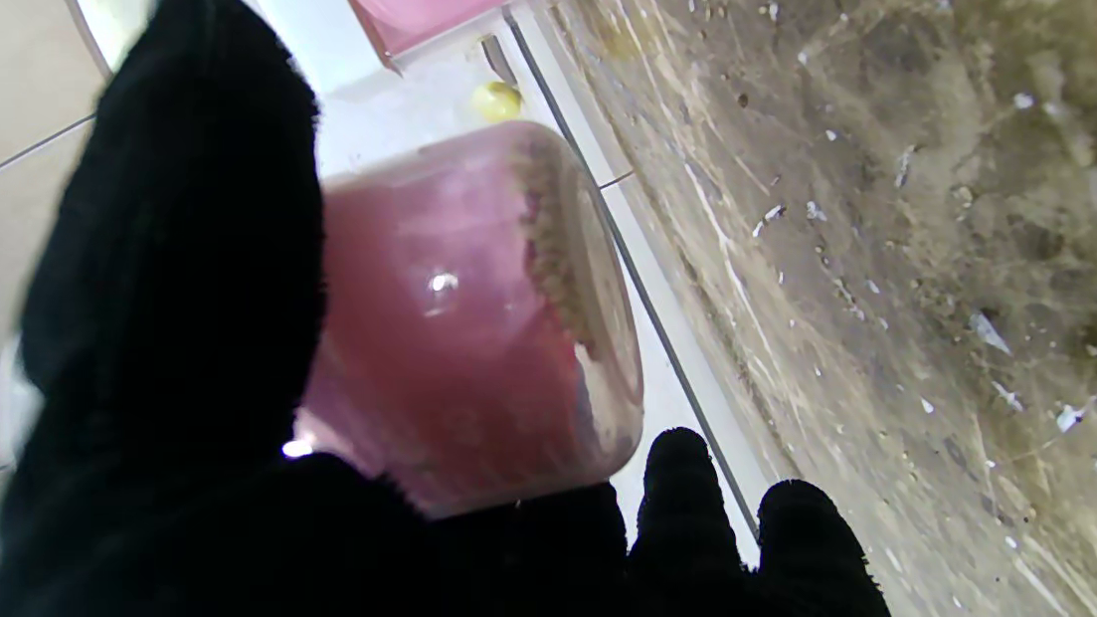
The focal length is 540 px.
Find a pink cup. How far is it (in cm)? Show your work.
Pixel: (467, 319)
Opposite edges: (414, 150), (495, 505)
Size in pixels = sqrt((495 - 414)^2 + (505 - 150)^2) = 364 px
True size: about 6.2 cm
Depth = focal length * true size / size in pixels = 540 * 6.2 / 364 = 9.2 cm
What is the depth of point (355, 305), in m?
0.09
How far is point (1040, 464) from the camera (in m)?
0.12
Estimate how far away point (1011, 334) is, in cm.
11.5
